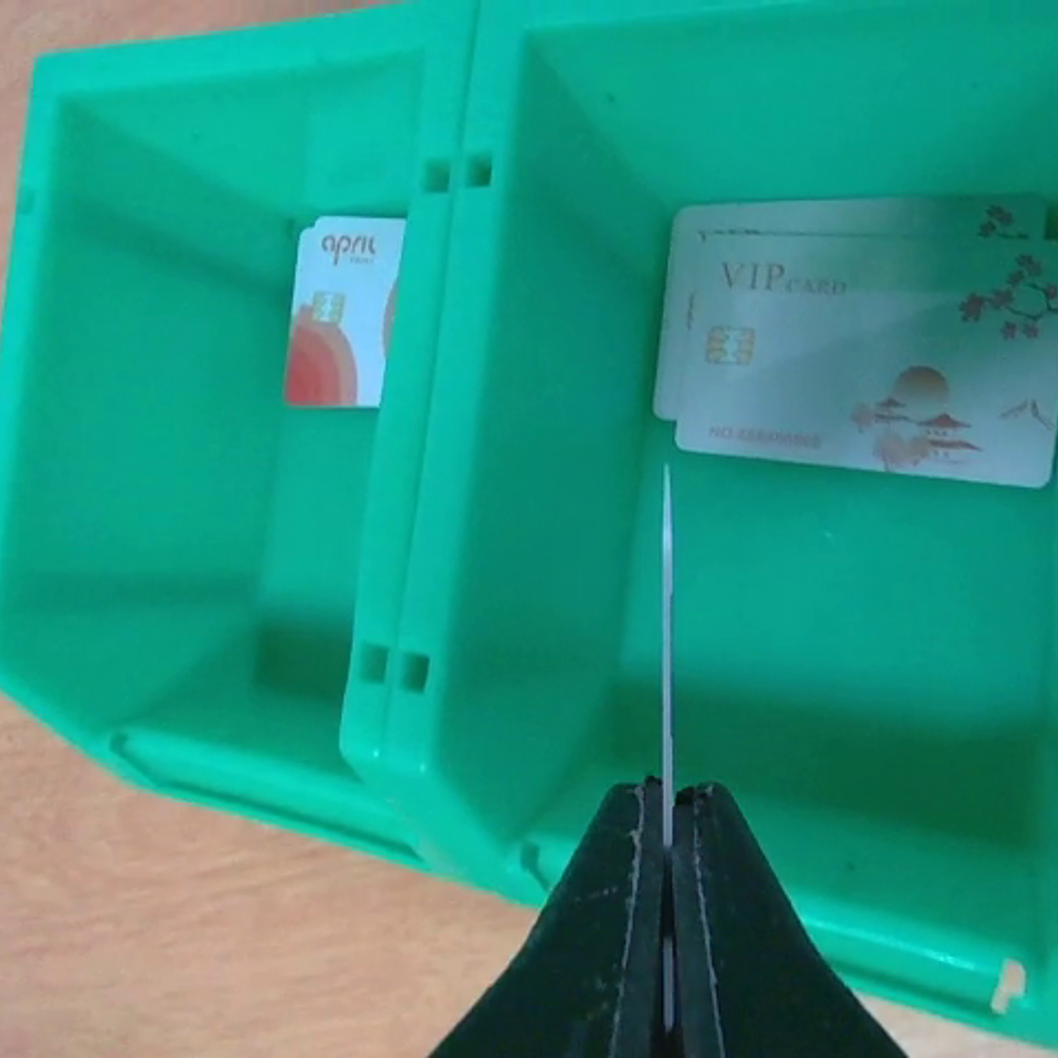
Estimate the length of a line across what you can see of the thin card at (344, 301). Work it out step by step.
Real size ≈ 5.5 cm
Opposite edges: (334, 406), (353, 218)
Size in pixels = √((353 - 334)² + (406 - 218)²) = 189 px
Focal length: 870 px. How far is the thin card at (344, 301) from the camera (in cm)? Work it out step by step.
Depth = focal length × real size / size in pixels = 870 × 5.5 / 189 = 25.3 cm
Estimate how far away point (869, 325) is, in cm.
19.8
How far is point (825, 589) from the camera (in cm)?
20.2
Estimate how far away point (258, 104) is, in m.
0.19
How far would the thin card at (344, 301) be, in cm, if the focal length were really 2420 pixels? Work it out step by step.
Depth = focal length × real size / size in pixels = 2420 × 5.5 / 189 = 70.4 cm
